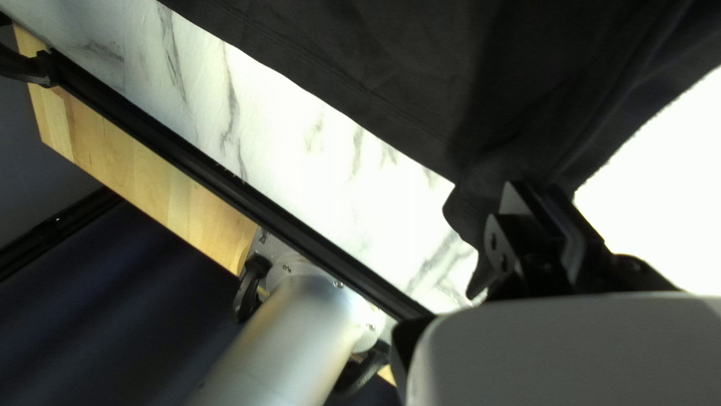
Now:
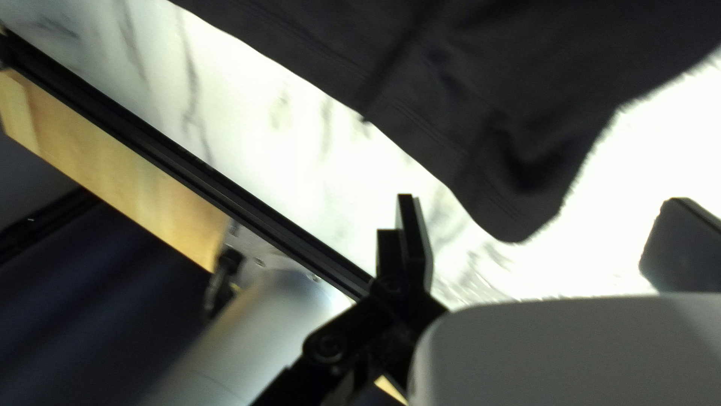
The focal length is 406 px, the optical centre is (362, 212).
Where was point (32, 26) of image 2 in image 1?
[79, 48]
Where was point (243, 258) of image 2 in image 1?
[271, 264]
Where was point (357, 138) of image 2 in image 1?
[384, 163]
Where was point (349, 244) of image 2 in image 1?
[372, 256]
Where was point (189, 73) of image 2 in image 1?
[229, 98]
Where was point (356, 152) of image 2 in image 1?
[384, 176]
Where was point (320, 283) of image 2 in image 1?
[343, 289]
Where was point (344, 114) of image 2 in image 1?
[374, 141]
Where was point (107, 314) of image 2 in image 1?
[131, 311]
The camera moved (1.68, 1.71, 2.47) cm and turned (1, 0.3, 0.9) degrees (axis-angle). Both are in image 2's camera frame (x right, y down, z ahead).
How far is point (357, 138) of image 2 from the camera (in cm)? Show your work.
Match in image 1: (384, 163)
Lens distortion: small
With the camera's turn undone = (384, 163) rotated by (-1, -0.3, -0.9) degrees = (381, 170)
Disparity in y = 170 - 138 = 32 px
Pixels from centre = 170 - 212 = -42 px
Depth = (focal length * move down - pixels from centre * move ahead) / disparity = (406 * 1.71 - (-42) * 2.47) / 32 = (694.26 - (-103.74)) / 32 = 798 / 32 = 24.9 cm
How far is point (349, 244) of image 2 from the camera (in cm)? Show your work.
Match in image 1: (372, 256)
Lens distortion: small
With the camera's turn undone = (372, 256) rotated by (-1, -0.3, -0.9) degrees = (371, 263)
Disparity in x = 371 - 349 = 22 px
Pixels from centre = 371 - 362 = 9 px
Depth = (focal length * move right - pixels from centre * move ahead) / disparity = (406 * 1.68 - 9 * 2.47) / 22 = (682.08 - 22.23) / 22 = 659.85 / 22 = 30.0 cm
